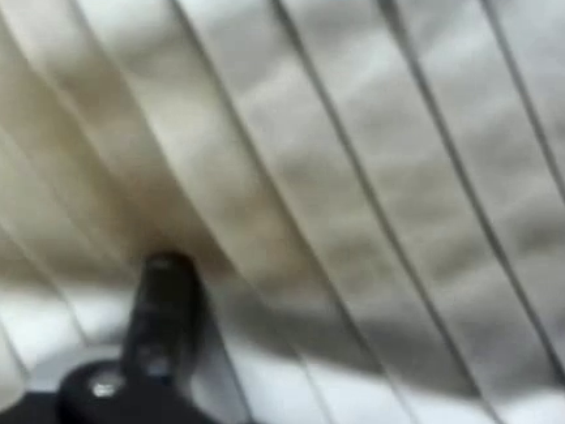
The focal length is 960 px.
Operator: If I'm looking through this camera, how far away is point column 469, row 332 in metres? Format: JSON
Robot: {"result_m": 0.143}
Operator: Distance from camera to point column 283, row 248: does it exceed 0.095 metres? Format: JSON
Robot: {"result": true}
Operator: Are the camera and point column 462, row 157 separated by more than 0.093 metres? Format: JSON
Robot: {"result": true}
Operator: Along the viewing direction, how far away is point column 523, row 360 in metres? Format: JSON
Robot: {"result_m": 0.146}
Operator: please estimate depth for point column 248, row 85
[metres] Format: JSON
Robot: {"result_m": 0.132}
Operator: I'm wondering how far point column 218, row 322 is from point column 522, row 330. [metres] Format: JSON
Robot: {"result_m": 0.047}
